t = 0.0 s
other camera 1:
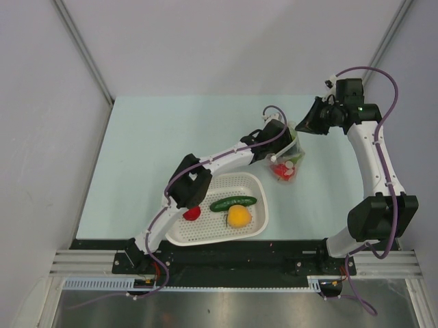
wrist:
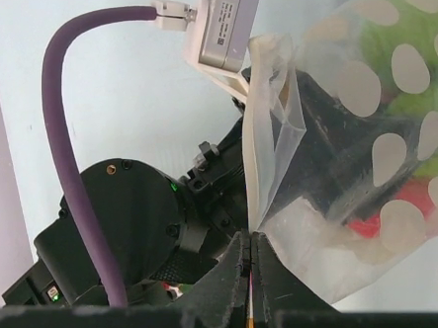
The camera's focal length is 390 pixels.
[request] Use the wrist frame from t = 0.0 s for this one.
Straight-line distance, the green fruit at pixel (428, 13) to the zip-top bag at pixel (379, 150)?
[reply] The distance is about 112 millimeters.
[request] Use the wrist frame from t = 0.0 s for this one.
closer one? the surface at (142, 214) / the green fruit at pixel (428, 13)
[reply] The closer one is the surface at (142, 214).
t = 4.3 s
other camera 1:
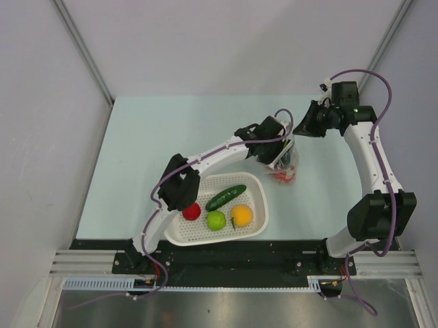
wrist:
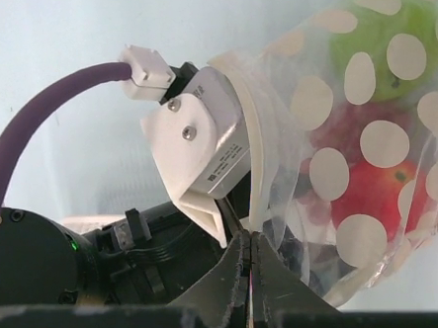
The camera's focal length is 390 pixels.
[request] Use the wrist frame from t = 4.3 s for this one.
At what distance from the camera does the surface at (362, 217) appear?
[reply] Close to 212 millimeters.
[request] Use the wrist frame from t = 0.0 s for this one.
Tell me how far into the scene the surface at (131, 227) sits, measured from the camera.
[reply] Depth: 200 millimeters.
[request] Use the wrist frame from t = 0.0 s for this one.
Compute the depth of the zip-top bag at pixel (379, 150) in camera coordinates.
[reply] The camera is 226 millimeters from the zip-top bag at pixel (379, 150).
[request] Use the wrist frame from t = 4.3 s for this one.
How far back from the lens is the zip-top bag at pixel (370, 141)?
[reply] 216 millimeters or so.
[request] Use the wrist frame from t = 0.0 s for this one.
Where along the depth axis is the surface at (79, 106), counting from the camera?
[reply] It's roughly 647 millimeters from the lens.
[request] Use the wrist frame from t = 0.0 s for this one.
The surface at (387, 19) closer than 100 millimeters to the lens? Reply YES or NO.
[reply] NO.
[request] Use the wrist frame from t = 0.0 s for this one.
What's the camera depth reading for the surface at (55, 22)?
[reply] Approximately 646 millimeters.
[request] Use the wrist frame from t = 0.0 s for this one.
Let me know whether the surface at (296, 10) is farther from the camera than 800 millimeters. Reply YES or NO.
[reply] NO.
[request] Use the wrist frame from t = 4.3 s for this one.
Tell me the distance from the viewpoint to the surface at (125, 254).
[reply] Close to 216 millimeters.
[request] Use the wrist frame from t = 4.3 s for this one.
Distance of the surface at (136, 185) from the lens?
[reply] The depth is 560 millimeters.
